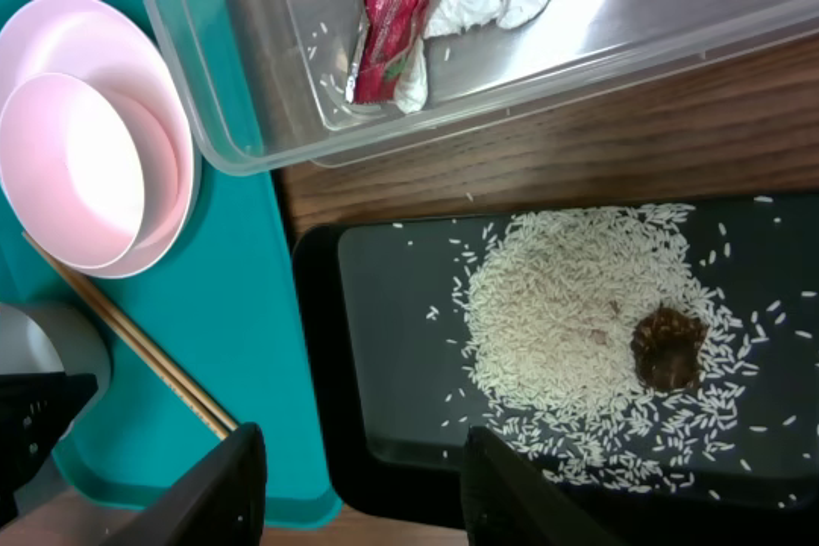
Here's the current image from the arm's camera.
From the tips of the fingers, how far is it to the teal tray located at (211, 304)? The gap is 28.2 cm.
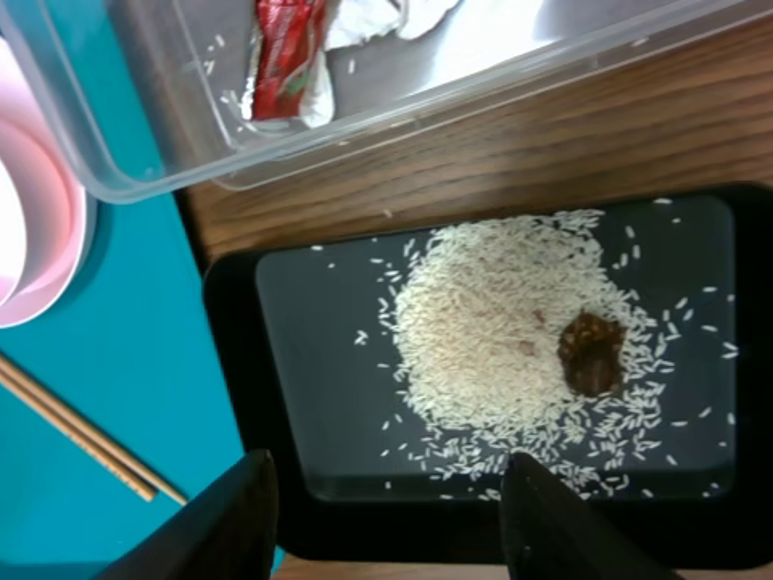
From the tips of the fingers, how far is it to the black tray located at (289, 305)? The gap is 21.6 cm.
